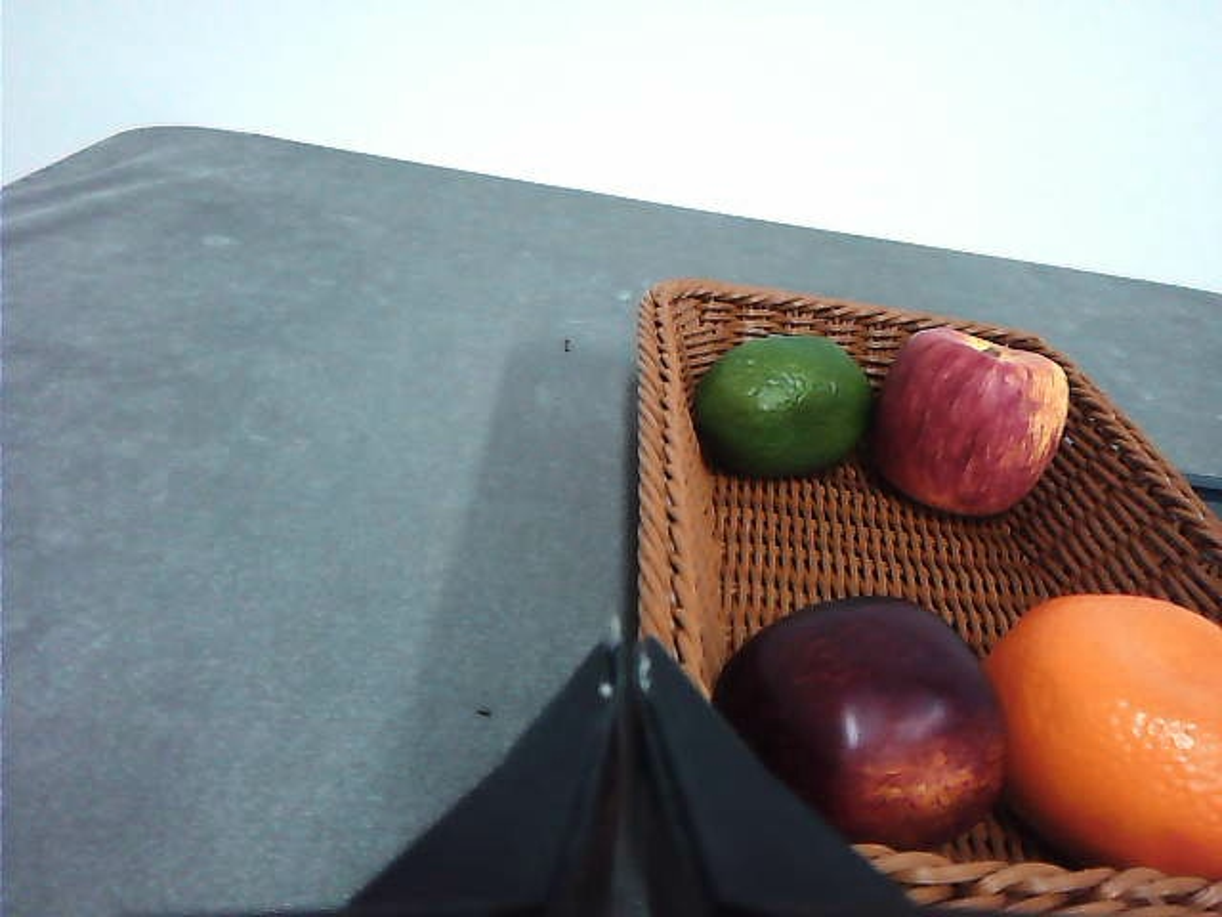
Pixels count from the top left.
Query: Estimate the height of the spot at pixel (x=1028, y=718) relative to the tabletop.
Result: Its height is 0.053 m.
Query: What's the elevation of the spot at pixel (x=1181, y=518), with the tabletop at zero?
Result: Its height is 0.060 m.
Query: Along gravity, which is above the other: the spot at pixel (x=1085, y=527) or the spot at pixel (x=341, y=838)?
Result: It's the spot at pixel (x=1085, y=527).
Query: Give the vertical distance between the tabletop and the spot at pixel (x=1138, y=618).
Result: Its height is 0.071 m.
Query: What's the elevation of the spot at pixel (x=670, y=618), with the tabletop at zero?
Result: Its height is 0.065 m.
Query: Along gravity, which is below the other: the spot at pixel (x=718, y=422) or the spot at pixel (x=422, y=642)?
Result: It's the spot at pixel (x=422, y=642).
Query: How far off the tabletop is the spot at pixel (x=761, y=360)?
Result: Its height is 0.065 m.
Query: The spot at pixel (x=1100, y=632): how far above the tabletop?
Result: Its height is 0.069 m.
